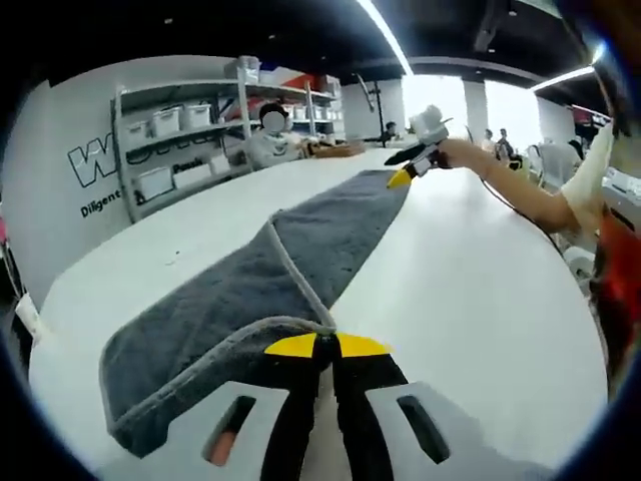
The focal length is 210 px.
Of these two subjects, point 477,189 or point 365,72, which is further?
point 365,72

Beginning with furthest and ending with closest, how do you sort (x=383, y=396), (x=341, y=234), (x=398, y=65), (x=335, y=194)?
(x=398, y=65) → (x=335, y=194) → (x=341, y=234) → (x=383, y=396)

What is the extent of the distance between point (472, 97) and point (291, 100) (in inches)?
180.69

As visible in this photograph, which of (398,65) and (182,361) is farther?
(398,65)

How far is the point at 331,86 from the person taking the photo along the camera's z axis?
13.291ft

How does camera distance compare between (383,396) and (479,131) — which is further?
(479,131)

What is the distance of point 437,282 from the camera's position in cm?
18.8

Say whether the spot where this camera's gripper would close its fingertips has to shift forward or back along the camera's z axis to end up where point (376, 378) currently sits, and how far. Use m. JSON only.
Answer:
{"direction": "back", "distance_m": 0.056}

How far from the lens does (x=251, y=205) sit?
49.2 centimetres

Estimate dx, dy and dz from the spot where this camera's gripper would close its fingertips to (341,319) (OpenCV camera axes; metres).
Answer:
(0.016, 0.013, 0.041)

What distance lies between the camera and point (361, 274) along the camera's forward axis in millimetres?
215

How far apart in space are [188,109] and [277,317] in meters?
2.283

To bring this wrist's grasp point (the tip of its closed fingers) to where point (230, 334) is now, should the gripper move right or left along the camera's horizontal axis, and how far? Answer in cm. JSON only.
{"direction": "left", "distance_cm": 7.5}

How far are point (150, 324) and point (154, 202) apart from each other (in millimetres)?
1985

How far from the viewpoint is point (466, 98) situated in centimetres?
366.9

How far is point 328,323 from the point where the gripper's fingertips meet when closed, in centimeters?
3.0

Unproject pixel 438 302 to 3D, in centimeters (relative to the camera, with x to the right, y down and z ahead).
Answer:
(10.1, 5.4, 16.4)

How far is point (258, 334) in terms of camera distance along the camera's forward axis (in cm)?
14.7

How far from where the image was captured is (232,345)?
13.7 cm

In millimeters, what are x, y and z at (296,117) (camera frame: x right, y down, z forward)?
(-454, -2007, 3033)

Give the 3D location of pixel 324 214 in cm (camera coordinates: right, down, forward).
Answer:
(-0.1, -4.3, 35.0)

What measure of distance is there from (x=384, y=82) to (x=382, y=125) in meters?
4.148

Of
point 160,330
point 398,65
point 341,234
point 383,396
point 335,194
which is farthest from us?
point 398,65

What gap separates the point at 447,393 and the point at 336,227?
0.247 metres

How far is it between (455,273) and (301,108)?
3.723m

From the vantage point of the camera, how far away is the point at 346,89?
508.8cm

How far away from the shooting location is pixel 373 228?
29.2 centimetres
